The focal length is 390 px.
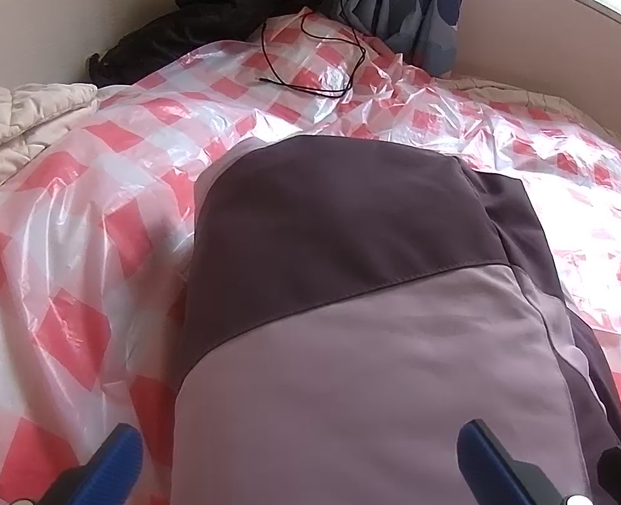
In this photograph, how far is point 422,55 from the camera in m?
0.97

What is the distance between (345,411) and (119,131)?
1.349ft

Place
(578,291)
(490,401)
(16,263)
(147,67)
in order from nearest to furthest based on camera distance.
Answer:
(490,401)
(16,263)
(578,291)
(147,67)

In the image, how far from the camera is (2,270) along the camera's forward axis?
216 millimetres

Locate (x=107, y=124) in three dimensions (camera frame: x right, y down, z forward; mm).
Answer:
(-237, -163, 405)

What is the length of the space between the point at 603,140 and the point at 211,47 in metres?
0.99

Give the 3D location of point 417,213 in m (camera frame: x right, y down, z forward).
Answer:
(0.058, -0.023, 0.208)

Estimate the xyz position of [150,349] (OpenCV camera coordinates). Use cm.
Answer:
(-13.0, 7.5, 28.9)

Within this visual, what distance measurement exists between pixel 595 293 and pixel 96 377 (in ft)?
1.88

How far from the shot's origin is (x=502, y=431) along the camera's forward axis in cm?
13.3

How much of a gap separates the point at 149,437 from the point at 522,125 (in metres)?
0.96

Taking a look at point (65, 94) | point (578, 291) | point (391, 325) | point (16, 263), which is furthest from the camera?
point (578, 291)

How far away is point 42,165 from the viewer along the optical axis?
29.8 centimetres

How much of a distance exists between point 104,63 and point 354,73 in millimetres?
526

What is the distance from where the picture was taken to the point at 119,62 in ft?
2.03

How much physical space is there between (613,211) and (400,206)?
2.357ft

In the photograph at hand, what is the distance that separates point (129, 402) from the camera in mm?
247

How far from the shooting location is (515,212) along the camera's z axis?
24.9 centimetres

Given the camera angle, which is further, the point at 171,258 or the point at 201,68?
the point at 201,68

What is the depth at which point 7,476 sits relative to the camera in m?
0.16

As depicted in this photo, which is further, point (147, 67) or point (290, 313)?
point (147, 67)

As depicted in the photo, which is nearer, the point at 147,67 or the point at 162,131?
the point at 162,131

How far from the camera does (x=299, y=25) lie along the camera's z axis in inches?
31.57
